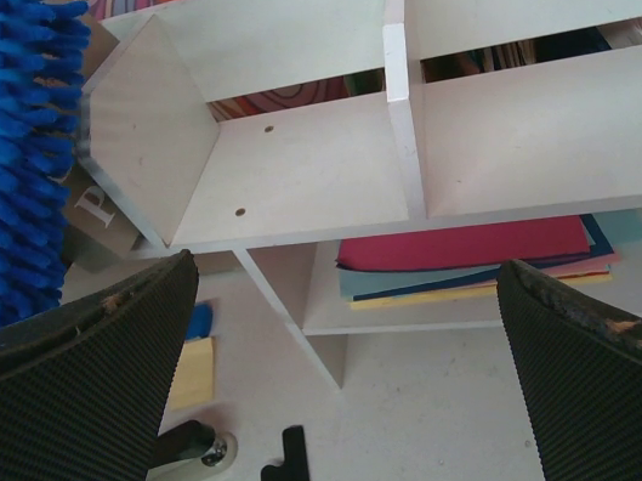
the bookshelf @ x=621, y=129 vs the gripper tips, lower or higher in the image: higher
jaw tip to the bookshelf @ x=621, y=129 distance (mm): 239
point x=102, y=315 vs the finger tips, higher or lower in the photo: lower
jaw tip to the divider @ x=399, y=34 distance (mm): 137
